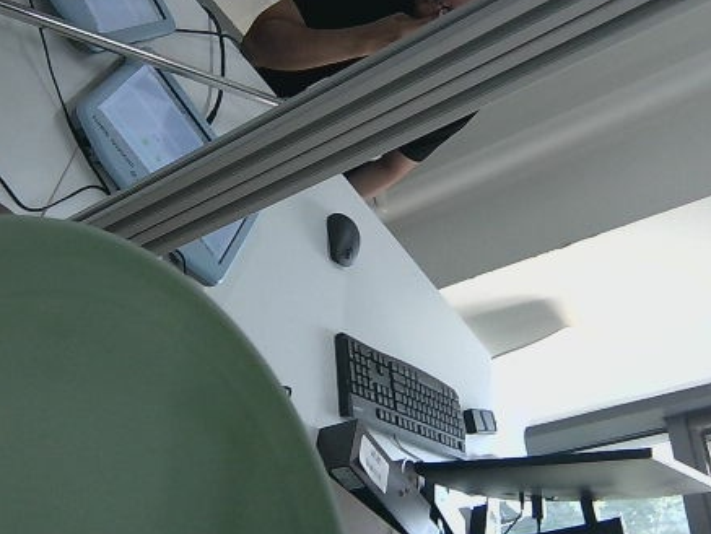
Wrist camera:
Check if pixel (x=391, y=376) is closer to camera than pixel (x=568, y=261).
Yes
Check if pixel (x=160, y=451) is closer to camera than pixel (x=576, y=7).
Yes
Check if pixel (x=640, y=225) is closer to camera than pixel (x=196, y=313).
No
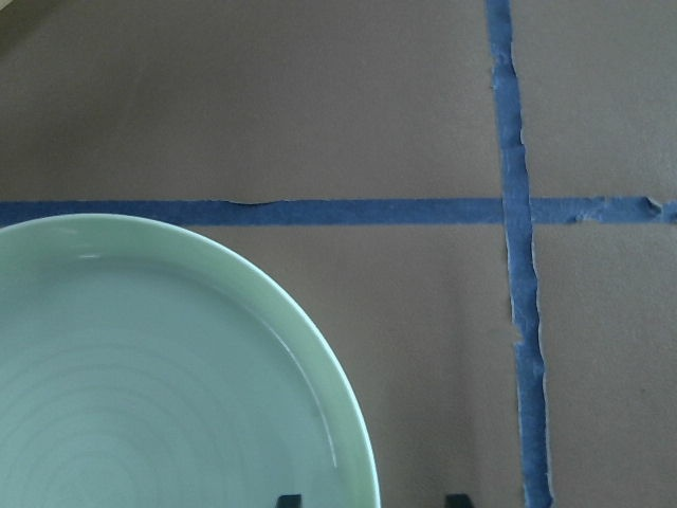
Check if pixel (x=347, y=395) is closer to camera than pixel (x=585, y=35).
Yes
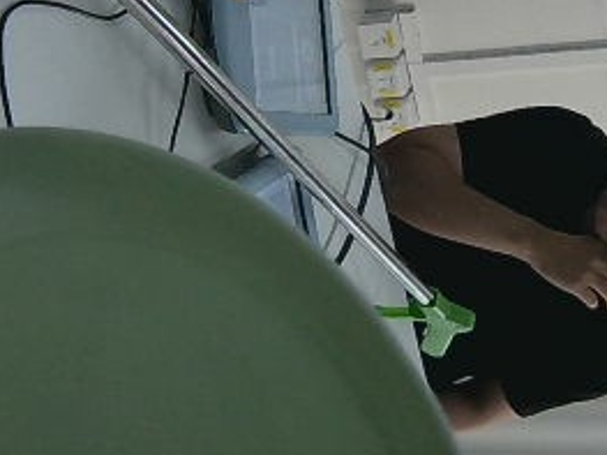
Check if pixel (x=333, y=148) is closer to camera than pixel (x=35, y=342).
No
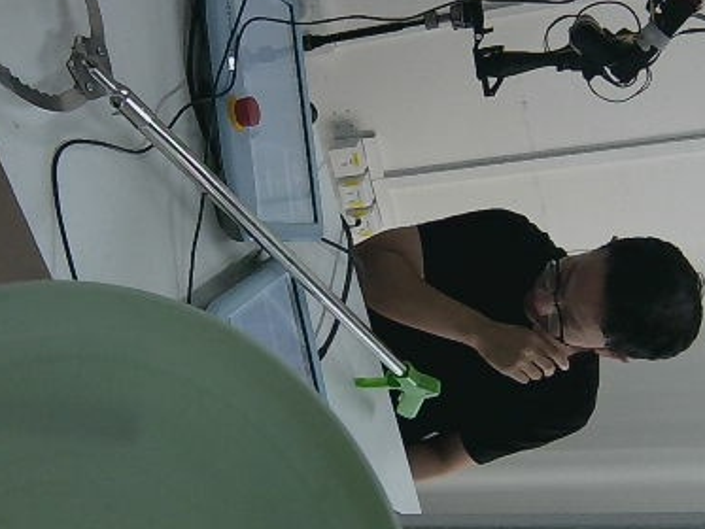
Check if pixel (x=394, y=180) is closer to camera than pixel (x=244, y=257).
No
